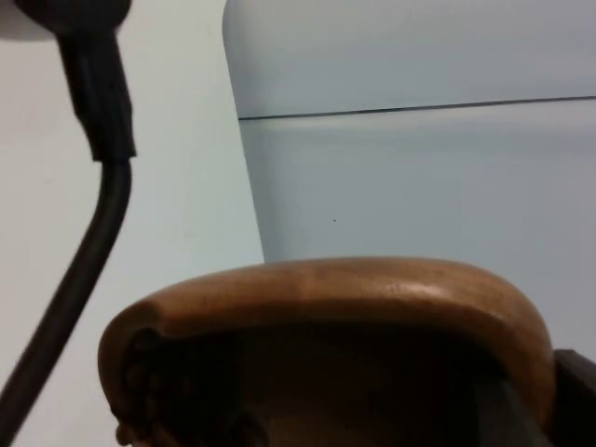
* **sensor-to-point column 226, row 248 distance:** 56.2 cm
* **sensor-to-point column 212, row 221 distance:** 54.0 cm
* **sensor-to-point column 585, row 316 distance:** 50.3 cm
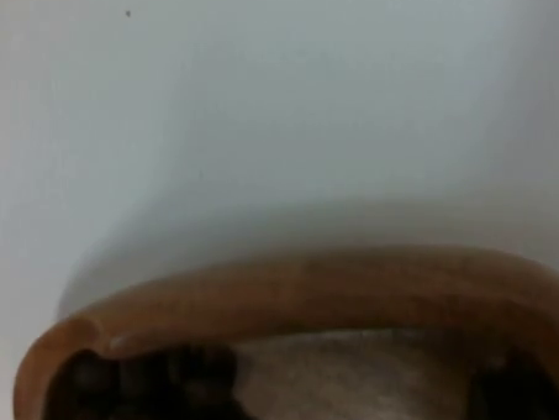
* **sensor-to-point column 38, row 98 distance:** 13.8 cm
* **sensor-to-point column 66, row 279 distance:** 14.2 cm
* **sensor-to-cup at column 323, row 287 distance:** 11.2 cm
